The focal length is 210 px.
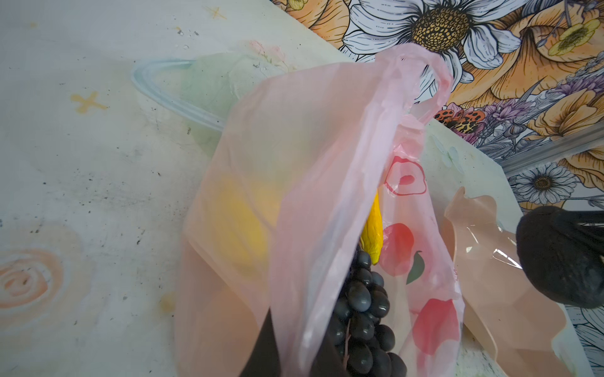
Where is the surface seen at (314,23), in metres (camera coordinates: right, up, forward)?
(0.040, 0.294, 0.421)

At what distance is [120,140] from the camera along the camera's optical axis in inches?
7.18

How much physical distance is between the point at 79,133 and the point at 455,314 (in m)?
0.339

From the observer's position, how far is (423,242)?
0.226m

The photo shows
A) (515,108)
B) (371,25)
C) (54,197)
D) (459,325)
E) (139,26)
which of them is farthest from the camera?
(515,108)

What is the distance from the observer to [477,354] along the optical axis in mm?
295

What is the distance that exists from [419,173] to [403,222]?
0.233ft

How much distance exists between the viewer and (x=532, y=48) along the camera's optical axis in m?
0.428

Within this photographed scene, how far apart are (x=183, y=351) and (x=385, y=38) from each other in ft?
1.792

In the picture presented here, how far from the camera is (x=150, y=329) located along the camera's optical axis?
0.479ft

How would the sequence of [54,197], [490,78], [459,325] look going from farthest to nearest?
[490,78] > [459,325] > [54,197]

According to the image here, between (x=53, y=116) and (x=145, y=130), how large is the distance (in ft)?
0.196

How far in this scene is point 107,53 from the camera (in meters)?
0.207

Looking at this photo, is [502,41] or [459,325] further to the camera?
[502,41]

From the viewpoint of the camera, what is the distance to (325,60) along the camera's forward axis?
0.406 meters

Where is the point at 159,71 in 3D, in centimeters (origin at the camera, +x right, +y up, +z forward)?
(-14.4, 11.1, 22.7)

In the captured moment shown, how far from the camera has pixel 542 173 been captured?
0.655 metres

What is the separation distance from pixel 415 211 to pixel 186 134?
265 millimetres

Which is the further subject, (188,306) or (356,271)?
(356,271)

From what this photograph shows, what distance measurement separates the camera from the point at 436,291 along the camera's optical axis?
196 mm

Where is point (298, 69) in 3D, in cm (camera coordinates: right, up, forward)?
(0.7, 17.5, 35.4)

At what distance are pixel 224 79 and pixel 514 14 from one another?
52.6cm

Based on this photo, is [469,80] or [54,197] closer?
[54,197]
